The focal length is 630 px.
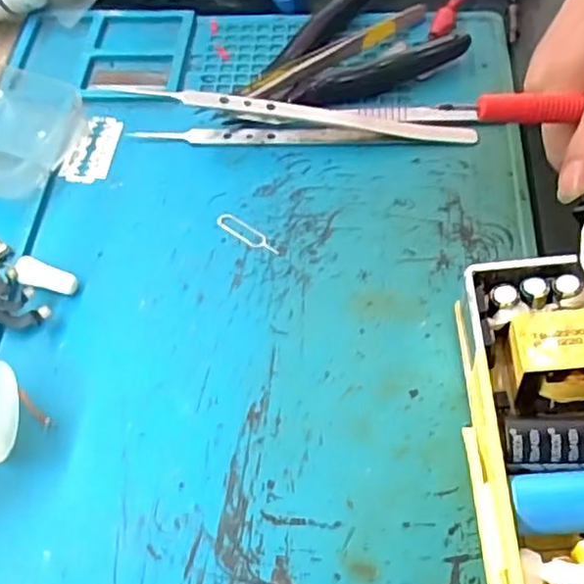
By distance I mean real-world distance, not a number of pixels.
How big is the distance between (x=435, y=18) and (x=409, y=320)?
17.9 cm

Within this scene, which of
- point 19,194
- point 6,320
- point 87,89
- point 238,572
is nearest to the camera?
point 238,572

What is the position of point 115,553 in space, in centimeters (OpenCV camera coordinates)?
(-5.7, 8.4, 19.0)

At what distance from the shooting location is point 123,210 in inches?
11.21

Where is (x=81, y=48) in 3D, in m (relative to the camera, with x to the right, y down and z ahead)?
(-0.109, -0.121, 0.359)

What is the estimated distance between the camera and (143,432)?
216mm

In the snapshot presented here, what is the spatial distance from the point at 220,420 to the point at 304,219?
0.324 feet

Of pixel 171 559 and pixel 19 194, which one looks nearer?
pixel 171 559

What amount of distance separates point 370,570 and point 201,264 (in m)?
0.141

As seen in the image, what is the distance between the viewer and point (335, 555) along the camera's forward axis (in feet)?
0.611

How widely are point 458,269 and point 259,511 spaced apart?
12.4 cm

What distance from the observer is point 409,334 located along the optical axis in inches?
9.34

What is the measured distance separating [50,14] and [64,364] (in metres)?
0.218

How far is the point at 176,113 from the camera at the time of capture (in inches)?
12.27

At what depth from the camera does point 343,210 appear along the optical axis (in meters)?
0.278

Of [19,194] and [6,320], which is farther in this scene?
[19,194]

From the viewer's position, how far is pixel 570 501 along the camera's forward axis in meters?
0.170

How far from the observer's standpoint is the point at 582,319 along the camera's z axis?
202 mm

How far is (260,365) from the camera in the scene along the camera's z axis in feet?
0.762

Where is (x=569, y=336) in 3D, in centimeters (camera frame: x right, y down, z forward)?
(8.9, 1.5, 19.9)

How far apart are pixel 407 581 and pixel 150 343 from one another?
0.422 feet

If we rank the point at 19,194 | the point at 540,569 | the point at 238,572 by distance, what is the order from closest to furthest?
the point at 540,569
the point at 238,572
the point at 19,194

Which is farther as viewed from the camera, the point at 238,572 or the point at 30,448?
the point at 30,448
